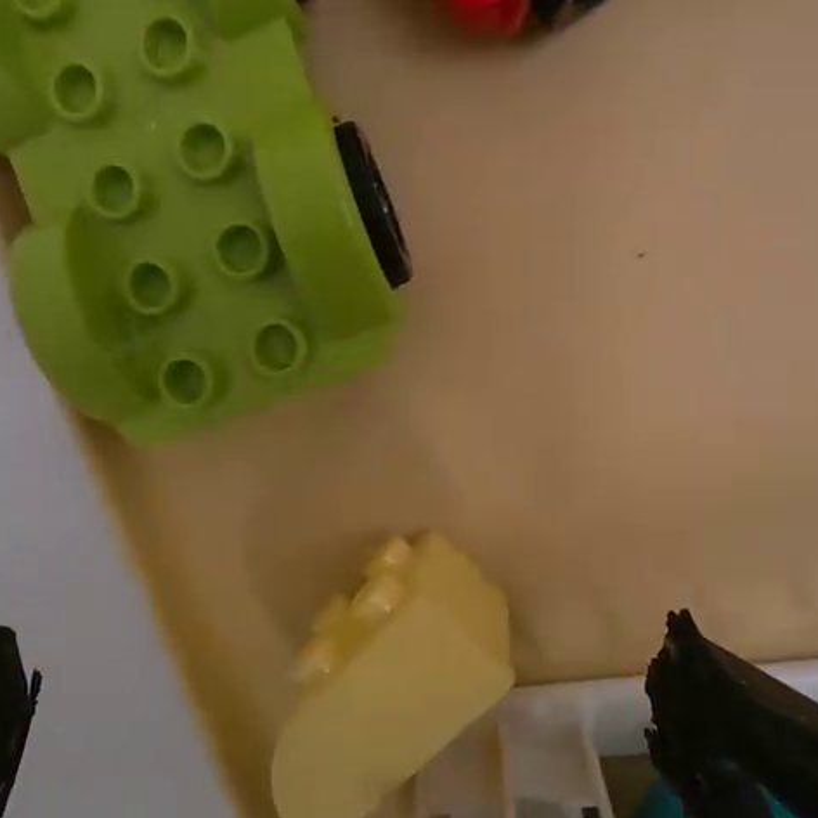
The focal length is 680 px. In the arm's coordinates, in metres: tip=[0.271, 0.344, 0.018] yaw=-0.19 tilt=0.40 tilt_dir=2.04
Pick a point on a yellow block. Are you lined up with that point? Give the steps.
Yellow block: pixel (411, 695)
Spot straight below the gripper: (369, 600)
Gap right in the image ≈ 0.009 m
Gap up in the image ≈ -0.016 m
Image right, in the arm's axes = (cos(yaw), sin(yaw)) = (cos(-0.19), sin(-0.19)) = (0.982, -0.189)
Image up, in the arm's axes = (-sin(yaw), cos(yaw)) = (0.189, 0.982)
Move = gap right × image right + gap up × image up = 0.009 × (0.982, -0.189) + (-0.016) × (0.189, 0.982) = (0.006, -0.017) m
Goal = tip + move = (0.271, 0.344) + (0.006, -0.017) = (0.277, 0.327) m
Length of the move = √(0.006² + (-0.017)²) = 0.018 m
Lined up (within 0.02 m)? 0.018 < 0.02, so yes
